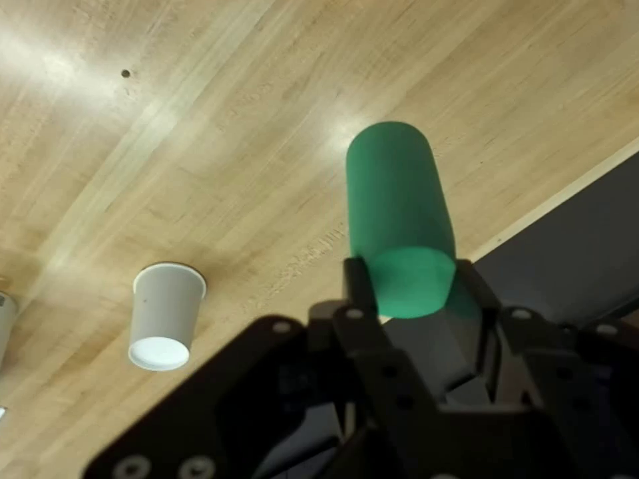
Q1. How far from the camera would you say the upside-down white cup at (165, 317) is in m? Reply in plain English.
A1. Seen from the camera, the upside-down white cup at (165, 317) lies at a depth of 0.485m.

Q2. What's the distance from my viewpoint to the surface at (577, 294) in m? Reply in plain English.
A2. The image puts the surface at (577, 294) at a depth of 2.175m.

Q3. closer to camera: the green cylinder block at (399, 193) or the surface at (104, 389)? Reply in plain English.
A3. Of the green cylinder block at (399, 193) and the surface at (104, 389), the camera is closer to the green cylinder block at (399, 193).

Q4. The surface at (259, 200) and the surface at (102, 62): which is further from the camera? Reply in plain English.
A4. Of the surface at (259, 200) and the surface at (102, 62), the one farther from the camera is the surface at (259, 200).

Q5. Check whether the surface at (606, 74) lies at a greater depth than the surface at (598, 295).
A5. no

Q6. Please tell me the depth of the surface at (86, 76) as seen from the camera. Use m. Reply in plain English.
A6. Measured from the camera, the surface at (86, 76) is 0.386m away.

